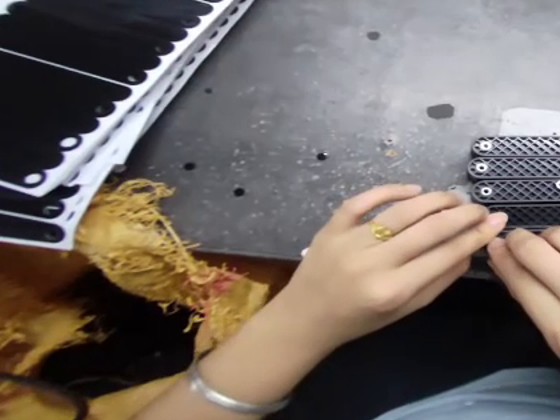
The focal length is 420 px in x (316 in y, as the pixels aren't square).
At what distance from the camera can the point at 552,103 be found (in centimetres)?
27.9

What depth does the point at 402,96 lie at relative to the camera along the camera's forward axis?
32.4 centimetres

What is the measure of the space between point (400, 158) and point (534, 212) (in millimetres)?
115

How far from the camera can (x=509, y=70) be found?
29.3 centimetres

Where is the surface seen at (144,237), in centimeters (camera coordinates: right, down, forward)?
(-8.0, 1.8, 36.9)

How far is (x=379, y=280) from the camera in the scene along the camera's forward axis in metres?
0.237

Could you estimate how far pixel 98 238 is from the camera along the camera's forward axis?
14.85 inches

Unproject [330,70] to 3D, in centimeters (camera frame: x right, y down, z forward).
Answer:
(2.9, -14.4, 34.6)

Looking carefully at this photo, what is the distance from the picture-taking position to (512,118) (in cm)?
29.0

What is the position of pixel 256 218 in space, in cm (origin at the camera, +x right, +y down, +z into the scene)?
(-1.4, 0.7, 35.3)

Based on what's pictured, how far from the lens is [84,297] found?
2.121 ft

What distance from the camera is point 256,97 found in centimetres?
36.3

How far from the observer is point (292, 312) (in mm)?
283
